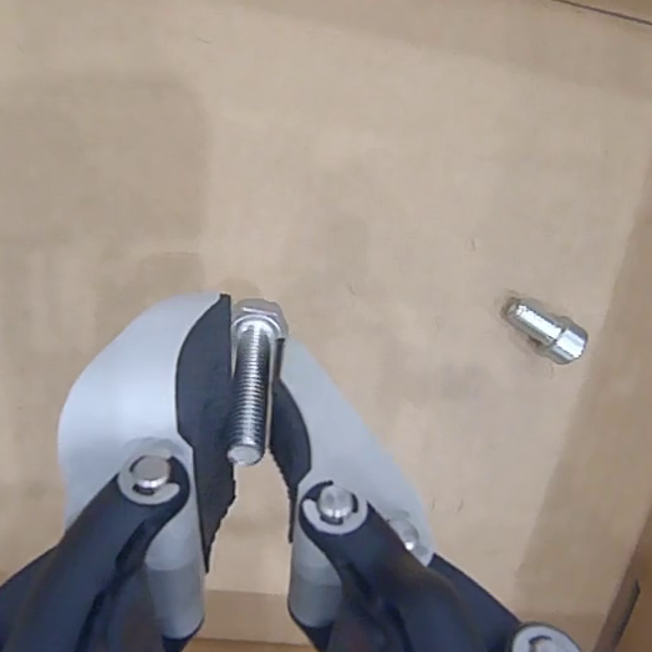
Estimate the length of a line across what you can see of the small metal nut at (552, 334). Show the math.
True span ≈ 2.6 cm
Endpoints: (503, 305), (583, 353)
Span in the image = √((583 − 503)² + (353 − 305)²) = 93 px
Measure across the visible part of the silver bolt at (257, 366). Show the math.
True span ≈ 3.6 cm
Endpoints: (254, 464), (260, 298)
Span in the image = √((260 − 254)² + (464 − 298)²) = 166 px
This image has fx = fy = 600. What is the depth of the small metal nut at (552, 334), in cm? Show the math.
Depth = focal length × true span / span in the image = 600 × 2.6 / 93 = 16.8 cm
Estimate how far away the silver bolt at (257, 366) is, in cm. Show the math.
Depth = focal length × true span / span in the image = 600 × 3.6 / 166 = 13.0 cm
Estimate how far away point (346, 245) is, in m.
0.163
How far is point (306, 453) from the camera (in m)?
0.104
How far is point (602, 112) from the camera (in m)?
0.159
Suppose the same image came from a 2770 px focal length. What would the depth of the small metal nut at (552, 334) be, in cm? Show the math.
Depth = focal length × true span / span in the image = 2770 × 2.6 / 93 = 77.4 cm
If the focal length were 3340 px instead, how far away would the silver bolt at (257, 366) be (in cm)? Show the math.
Depth = focal length × true span / span in the image = 3340 × 3.6 / 166 = 72.4 cm
